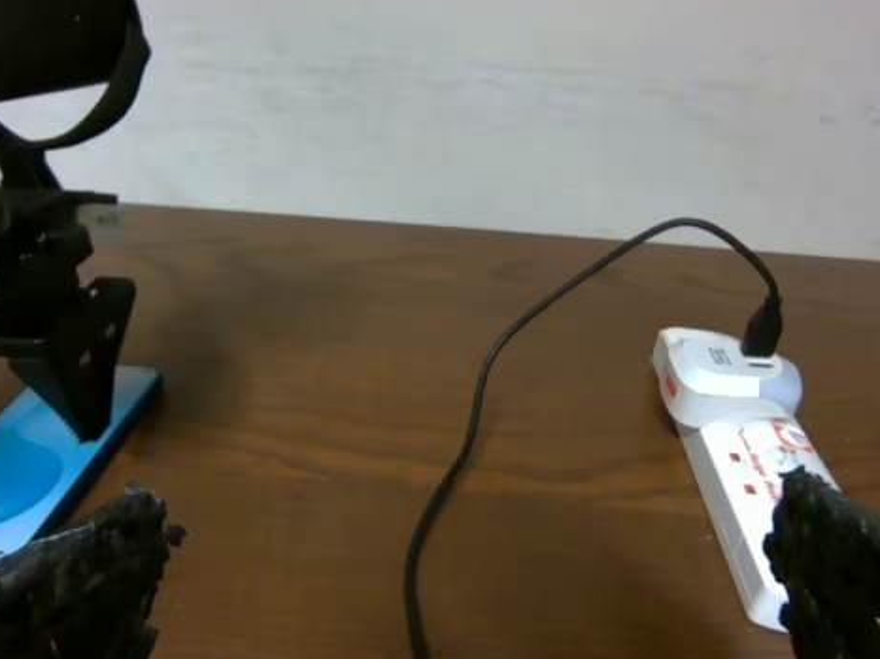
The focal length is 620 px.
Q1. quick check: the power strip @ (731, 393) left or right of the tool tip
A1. right

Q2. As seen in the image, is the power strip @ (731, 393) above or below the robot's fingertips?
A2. above

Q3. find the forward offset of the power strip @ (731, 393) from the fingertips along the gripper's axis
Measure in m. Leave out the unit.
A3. 0.206

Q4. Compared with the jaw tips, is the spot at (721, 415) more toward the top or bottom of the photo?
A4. top

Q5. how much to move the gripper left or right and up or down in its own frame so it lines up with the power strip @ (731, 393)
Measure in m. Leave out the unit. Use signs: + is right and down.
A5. [0.146, 0.096]

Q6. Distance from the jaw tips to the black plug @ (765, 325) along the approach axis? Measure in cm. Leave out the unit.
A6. 22.5

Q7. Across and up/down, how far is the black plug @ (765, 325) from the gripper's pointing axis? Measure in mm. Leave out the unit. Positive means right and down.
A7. [166, 66]

